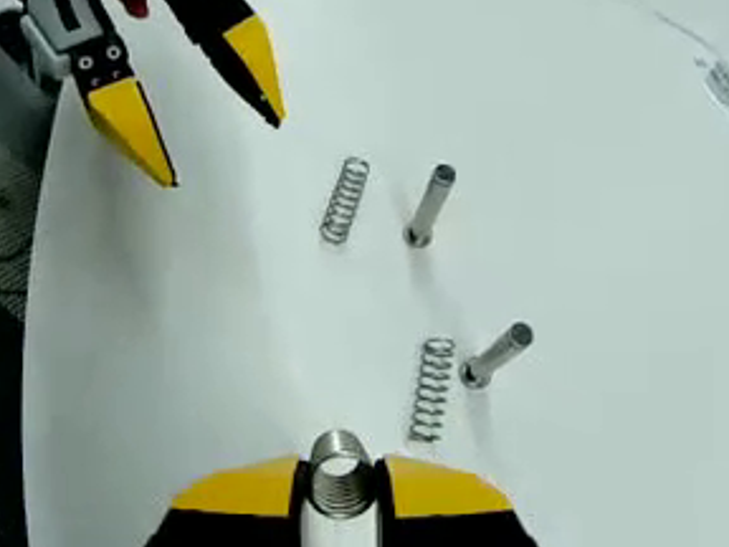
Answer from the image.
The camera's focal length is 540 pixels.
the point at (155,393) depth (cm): 23.8
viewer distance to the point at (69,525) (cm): 20.1
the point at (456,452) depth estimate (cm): 24.9
